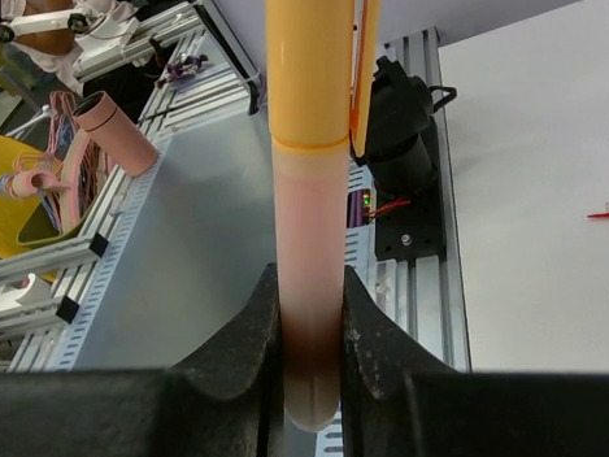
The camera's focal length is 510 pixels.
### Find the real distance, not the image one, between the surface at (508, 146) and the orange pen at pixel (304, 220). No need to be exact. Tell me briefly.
Just about 49 cm.

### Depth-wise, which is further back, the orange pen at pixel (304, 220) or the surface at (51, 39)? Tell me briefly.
The surface at (51, 39) sits farther back.

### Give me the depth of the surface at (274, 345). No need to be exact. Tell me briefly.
It's roughly 9 cm from the lens.

